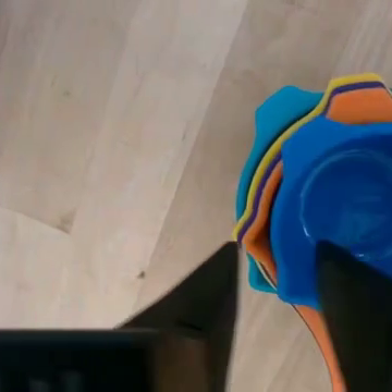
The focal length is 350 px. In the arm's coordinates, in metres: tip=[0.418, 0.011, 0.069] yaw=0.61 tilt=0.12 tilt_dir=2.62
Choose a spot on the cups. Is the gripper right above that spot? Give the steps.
Cups: pixel (278, 235)
Going straight down, the gripper lands at: (281, 260)
Offset right in the image ≈ -0.001 m
Offset up in the image ≈ 0.008 m
Image right, in the arm's axes = (cos(yaw), sin(yaw)) = (cos(0.61), sin(0.61)) = (0.820, 0.573)
Image up, in the arm's axes = (-sin(yaw), cos(yaw)) = (-0.573, 0.820)
Move = offset right × image right + offset up × image up = -0.001 × (0.820, 0.573) + 0.008 × (-0.573, 0.820) = (-0.005, 0.006) m
Goal = tip + move = (0.418, 0.011) + (-0.005, 0.006) = (0.413, 0.017) m
Length of the move = √((-0.005)² + 0.006²) = 0.008 m
Lined up (within 0.02 m)? 0.008 < 0.02, so yes
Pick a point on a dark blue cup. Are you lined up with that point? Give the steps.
Dark blue cup: pixel (375, 207)
Going straight down, the gripper lands at: (281, 260)
Offset right in the image ≈ 0.034 m
Offset up in the image ≈ 0.012 m
Image right, in the arm's axes = (cos(yaw), sin(yaw)) = (cos(0.61), sin(0.61)) = (0.820, 0.573)
Image up, in the arm's axes = (-sin(yaw), cos(yaw)) = (-0.573, 0.820)
Move = offset right × image right + offset up × image up = 0.034 × (0.820, 0.573) + 0.012 × (-0.573, 0.820) = (0.021, 0.029) m
Goal = tip + move = (0.418, 0.011) + (0.021, 0.029) = (0.439, 0.040) m
Length of the move = √(0.021² + 0.029²) = 0.036 m
Lined up (within 0.02 m)? 0.036 ≥ 0.02, so no
